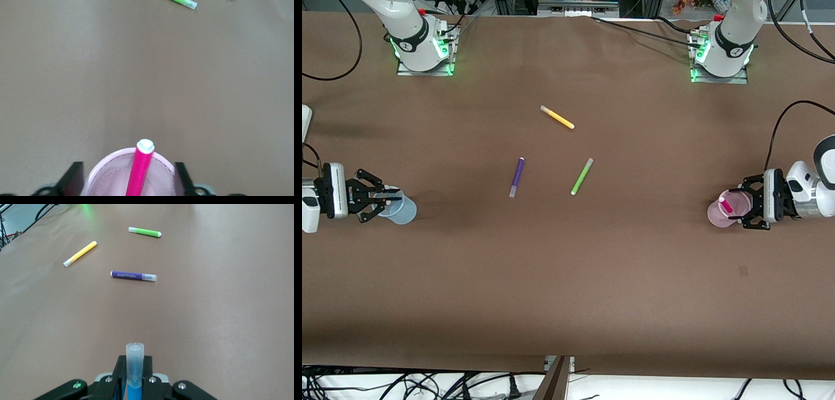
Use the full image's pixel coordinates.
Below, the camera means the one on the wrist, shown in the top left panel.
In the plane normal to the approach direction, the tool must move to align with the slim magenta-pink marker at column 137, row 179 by 0.7 cm right and 1.6 cm down.
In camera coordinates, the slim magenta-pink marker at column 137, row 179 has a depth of 18.0 cm.
